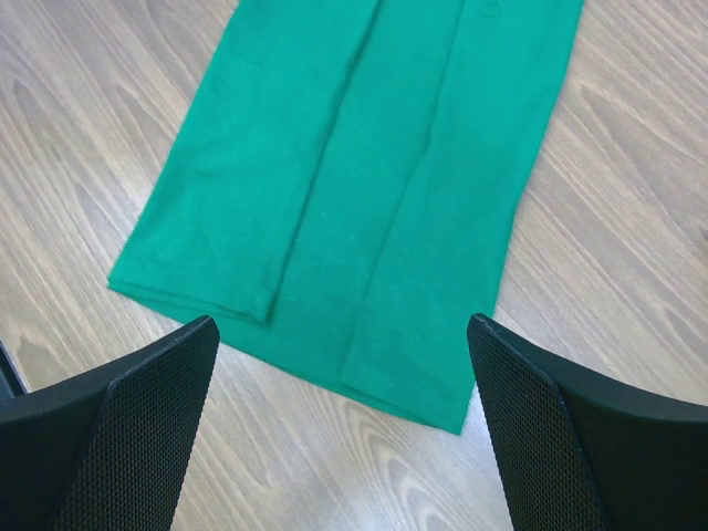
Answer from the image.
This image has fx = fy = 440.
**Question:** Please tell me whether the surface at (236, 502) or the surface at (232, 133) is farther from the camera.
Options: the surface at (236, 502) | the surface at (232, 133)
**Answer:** the surface at (232, 133)

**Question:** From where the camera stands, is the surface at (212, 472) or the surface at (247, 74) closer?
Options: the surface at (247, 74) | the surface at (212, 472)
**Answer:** the surface at (212, 472)

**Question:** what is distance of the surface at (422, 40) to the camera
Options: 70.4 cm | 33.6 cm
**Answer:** 33.6 cm

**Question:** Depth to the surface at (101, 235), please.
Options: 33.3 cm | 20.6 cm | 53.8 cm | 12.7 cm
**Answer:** 33.3 cm

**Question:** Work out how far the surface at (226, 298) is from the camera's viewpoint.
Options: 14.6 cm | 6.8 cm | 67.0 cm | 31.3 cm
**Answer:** 31.3 cm

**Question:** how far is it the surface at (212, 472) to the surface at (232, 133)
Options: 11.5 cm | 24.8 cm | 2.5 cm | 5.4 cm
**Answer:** 24.8 cm

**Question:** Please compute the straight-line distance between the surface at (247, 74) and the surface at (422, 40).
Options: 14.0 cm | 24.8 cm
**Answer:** 14.0 cm

